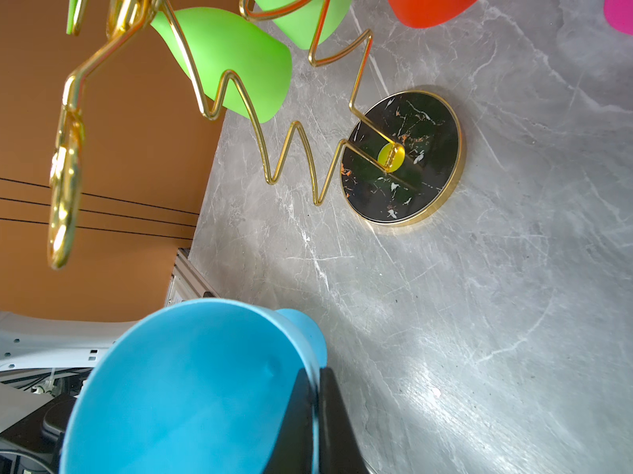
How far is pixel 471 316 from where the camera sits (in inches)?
10.63

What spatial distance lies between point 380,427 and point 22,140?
0.75 meters

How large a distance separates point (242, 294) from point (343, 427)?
49.6 centimetres

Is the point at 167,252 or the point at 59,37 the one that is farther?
the point at 167,252

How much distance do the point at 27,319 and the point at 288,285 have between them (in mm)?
363

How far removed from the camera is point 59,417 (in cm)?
24.9

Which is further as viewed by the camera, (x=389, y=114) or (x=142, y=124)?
(x=142, y=124)

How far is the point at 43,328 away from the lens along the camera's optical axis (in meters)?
0.37

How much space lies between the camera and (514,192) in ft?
0.84

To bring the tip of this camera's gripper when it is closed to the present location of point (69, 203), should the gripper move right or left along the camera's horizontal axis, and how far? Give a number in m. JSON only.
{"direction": "left", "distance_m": 0.071}

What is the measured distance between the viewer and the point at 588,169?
22.3cm

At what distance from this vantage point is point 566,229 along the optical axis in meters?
0.23

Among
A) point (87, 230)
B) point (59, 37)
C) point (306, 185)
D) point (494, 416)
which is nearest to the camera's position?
point (494, 416)

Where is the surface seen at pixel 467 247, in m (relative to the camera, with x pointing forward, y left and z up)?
(0.278, -0.158, -0.009)

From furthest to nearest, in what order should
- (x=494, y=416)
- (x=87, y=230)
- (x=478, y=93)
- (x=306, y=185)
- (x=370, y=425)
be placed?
1. (x=87, y=230)
2. (x=306, y=185)
3. (x=370, y=425)
4. (x=478, y=93)
5. (x=494, y=416)

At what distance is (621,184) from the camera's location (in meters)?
0.21

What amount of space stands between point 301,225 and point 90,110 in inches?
19.92

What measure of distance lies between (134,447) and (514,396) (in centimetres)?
28.9

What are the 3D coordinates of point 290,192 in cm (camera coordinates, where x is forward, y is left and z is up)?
(47.2, 4.6, 7.5)

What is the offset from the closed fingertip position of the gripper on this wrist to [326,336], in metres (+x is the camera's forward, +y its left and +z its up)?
(0.291, -0.016, -0.086)

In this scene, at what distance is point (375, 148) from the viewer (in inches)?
13.40

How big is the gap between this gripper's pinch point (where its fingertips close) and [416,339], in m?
0.24

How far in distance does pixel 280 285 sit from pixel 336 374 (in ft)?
0.54

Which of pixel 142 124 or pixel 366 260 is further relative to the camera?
pixel 142 124

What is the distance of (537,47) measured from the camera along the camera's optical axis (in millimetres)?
254

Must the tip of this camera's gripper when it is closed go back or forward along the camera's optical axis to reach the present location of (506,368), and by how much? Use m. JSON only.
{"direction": "forward", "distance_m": 0.152}

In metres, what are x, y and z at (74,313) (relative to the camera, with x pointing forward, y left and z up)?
(0.644, 0.583, -0.173)
